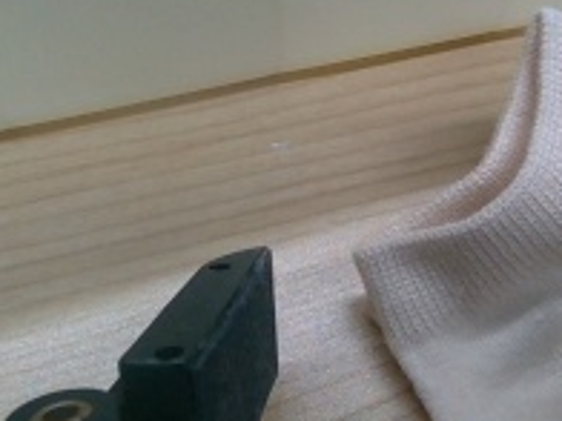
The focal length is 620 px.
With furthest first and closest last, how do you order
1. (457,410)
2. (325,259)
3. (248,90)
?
1. (248,90)
2. (325,259)
3. (457,410)

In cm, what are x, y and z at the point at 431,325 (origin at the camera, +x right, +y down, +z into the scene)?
(2.7, 2.1, 11.0)

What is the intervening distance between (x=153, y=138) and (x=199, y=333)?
8.1 cm

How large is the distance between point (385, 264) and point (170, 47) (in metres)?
0.065

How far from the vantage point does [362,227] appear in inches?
5.21

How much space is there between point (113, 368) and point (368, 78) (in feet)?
0.290

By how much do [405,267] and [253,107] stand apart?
0.213ft

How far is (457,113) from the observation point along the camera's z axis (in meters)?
0.149

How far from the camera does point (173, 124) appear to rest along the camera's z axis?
14.9cm

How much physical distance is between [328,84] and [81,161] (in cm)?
5.8

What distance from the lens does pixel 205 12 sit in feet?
0.421

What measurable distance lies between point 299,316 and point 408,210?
0.034 meters

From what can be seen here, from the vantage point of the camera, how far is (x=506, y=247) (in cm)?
9.6

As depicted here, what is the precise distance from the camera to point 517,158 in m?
0.090

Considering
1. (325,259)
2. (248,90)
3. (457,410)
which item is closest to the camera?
(457,410)

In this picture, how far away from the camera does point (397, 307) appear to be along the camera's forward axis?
11.0 cm

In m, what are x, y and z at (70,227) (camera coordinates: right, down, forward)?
(-0.041, 0.004, 0.135)

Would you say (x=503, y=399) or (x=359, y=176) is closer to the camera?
(x=503, y=399)

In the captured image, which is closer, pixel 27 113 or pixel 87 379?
pixel 87 379

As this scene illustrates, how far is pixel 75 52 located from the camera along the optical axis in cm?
12.9

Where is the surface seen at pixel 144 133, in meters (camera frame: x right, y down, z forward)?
(-0.029, -0.017, 0.147)

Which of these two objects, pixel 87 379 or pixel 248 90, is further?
pixel 248 90

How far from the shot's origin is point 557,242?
0.309ft
